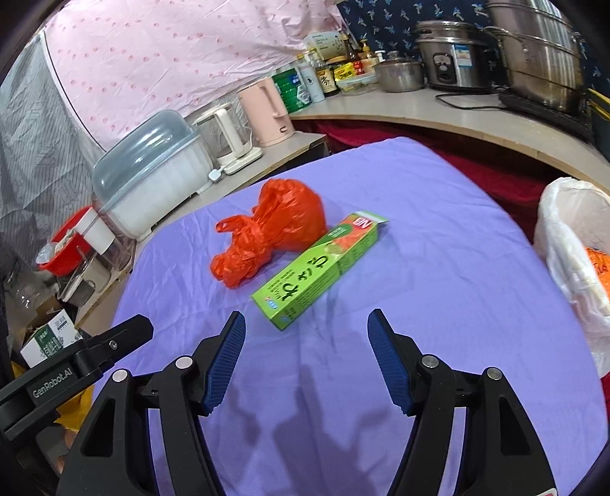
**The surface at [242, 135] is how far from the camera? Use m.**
0.742

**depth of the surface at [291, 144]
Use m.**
0.704

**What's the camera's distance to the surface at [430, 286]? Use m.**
0.201

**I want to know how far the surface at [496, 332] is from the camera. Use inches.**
5.7

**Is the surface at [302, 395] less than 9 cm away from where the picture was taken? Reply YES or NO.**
NO

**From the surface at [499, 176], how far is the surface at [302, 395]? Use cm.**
55.1

